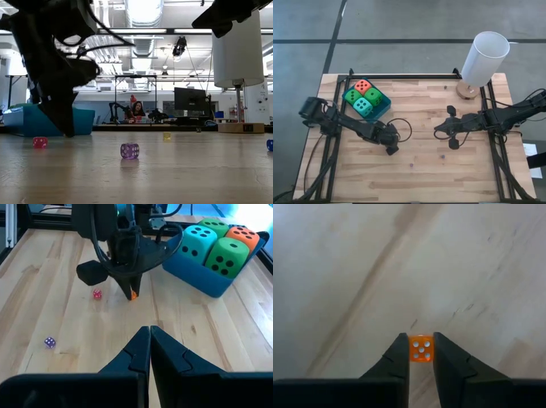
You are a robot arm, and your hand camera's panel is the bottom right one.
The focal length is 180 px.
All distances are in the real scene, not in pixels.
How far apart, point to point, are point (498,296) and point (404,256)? The distance is about 0.067 metres.
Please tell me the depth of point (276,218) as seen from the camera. I'd estimate 0.122 metres.
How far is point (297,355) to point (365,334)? That's roughly 0.048 metres.
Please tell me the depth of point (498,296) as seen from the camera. Approximately 0.121 metres.
